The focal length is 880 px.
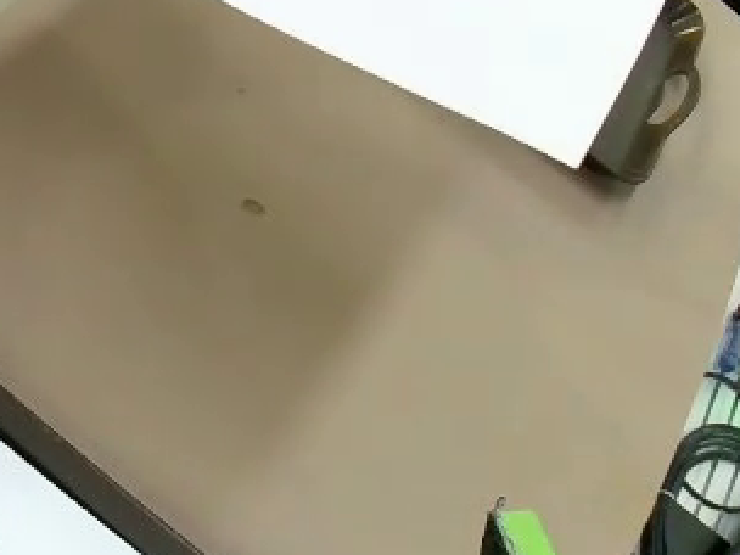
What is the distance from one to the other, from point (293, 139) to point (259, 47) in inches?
3.41

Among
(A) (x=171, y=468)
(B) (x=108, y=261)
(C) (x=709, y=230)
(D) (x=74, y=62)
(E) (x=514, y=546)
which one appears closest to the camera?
(E) (x=514, y=546)

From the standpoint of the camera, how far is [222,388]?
0.533 meters

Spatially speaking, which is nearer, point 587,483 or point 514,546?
point 514,546

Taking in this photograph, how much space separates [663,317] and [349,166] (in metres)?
0.282

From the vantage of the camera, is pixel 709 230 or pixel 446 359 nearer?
pixel 446 359

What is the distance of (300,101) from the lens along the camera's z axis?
647 mm

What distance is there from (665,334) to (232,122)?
1.237ft

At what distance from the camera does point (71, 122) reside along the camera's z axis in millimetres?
572

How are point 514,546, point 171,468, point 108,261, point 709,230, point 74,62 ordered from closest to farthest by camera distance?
point 514,546 → point 171,468 → point 108,261 → point 74,62 → point 709,230

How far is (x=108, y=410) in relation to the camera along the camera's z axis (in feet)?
1.643

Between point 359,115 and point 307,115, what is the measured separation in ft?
0.136

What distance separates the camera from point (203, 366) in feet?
1.752

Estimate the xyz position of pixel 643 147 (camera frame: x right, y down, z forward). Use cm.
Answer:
(23.9, -11.0, 73.1)

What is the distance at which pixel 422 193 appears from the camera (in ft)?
2.133

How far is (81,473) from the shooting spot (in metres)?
0.458

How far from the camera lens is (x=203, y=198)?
58.3 cm

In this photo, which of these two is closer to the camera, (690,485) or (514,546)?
(514,546)

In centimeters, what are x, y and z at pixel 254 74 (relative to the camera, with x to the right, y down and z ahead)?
(-8.4, -15.3, 64.2)

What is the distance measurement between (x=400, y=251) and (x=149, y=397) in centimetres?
20.9

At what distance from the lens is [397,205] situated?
0.637 meters

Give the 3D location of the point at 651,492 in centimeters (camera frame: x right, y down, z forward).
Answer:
(21.1, 15.6, 61.4)

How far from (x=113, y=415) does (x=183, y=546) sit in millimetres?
94
